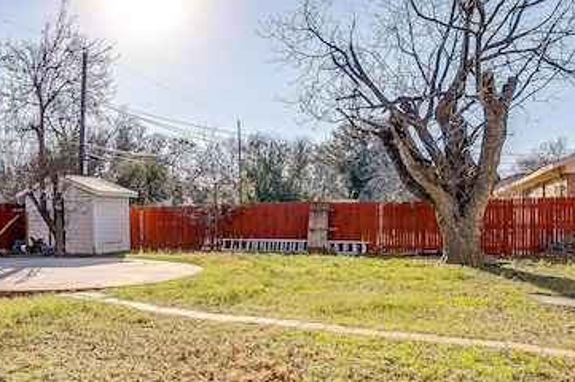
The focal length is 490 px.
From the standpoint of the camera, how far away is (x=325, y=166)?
1174 inches

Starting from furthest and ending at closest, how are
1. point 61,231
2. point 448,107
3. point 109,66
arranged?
point 109,66 > point 61,231 > point 448,107

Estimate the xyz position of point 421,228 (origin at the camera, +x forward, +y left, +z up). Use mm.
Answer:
(14648, -3693, -1107)

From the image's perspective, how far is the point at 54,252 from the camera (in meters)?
13.8

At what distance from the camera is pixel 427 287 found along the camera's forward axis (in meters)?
7.94

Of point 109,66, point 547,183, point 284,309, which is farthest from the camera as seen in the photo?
point 547,183

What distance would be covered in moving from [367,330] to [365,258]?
795cm

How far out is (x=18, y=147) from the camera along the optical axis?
65.3ft

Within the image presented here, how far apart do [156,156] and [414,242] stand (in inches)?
611

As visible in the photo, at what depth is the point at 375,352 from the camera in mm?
4087

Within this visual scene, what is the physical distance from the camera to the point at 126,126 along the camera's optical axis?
82.4 feet

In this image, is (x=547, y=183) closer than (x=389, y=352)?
No

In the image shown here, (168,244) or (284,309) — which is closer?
(284,309)

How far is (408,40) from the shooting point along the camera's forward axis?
12050 millimetres

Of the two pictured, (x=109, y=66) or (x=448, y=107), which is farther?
(x=109, y=66)

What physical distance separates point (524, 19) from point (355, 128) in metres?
3.67

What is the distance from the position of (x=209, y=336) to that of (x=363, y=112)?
8177 millimetres

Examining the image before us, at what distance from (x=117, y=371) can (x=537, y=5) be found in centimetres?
1034

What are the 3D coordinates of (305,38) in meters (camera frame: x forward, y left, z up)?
(11.80, -0.33, 3.50)

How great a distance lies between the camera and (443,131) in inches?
438

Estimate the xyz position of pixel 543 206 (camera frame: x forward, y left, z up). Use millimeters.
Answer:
(13595, -6344, -441)

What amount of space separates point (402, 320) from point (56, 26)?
13.6m

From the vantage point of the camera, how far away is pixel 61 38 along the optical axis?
14190mm
